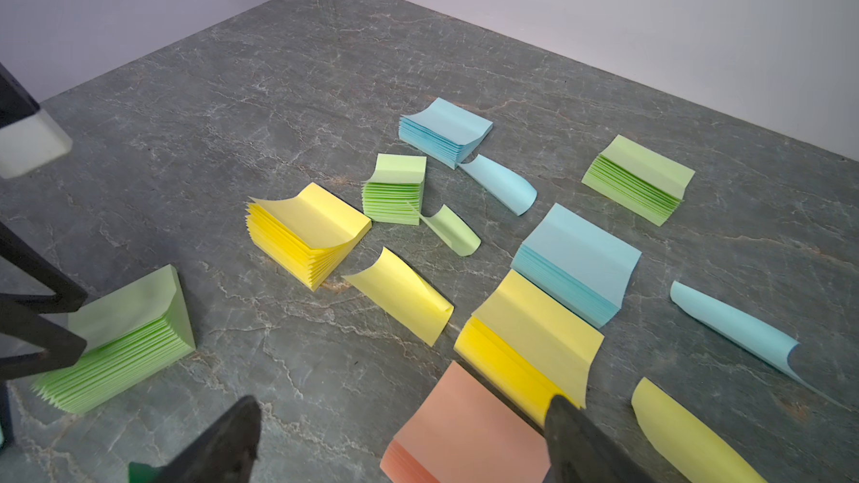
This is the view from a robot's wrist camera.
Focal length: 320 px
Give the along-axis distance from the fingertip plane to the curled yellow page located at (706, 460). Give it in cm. around 5.6 cm
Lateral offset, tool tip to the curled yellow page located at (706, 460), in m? 0.184 m right
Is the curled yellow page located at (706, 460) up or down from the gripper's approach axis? down
